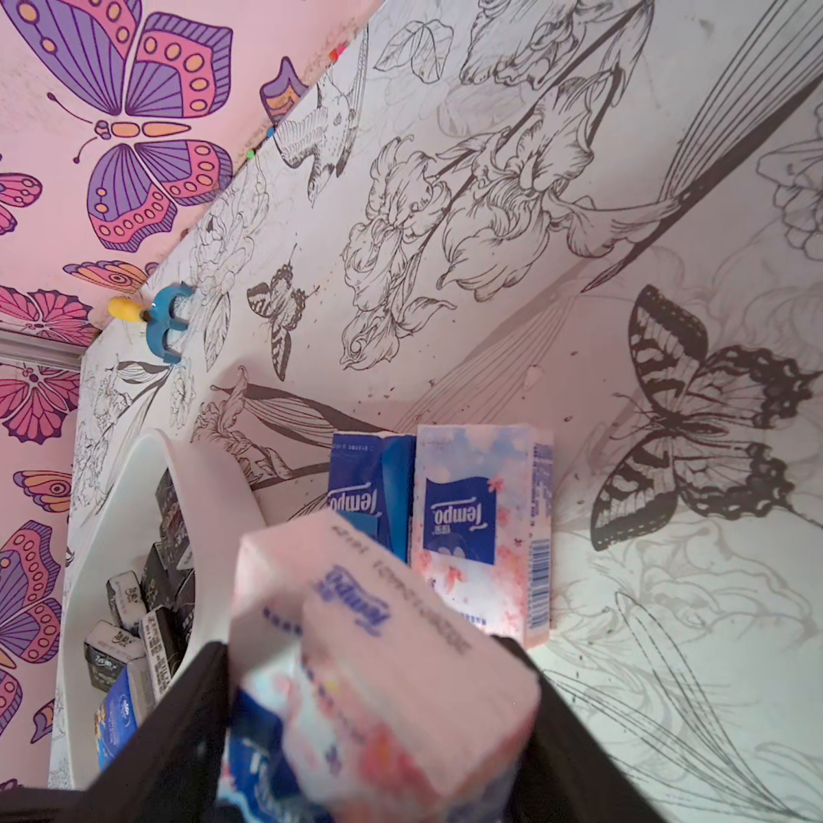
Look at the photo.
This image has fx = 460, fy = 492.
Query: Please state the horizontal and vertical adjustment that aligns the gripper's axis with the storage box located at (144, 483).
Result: Left 6.9 in and down 5.3 in.
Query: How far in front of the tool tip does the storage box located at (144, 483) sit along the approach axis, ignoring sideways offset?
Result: 9.6 in.
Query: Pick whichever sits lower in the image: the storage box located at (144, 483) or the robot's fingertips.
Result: The robot's fingertips.
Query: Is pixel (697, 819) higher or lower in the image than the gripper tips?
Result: Lower.
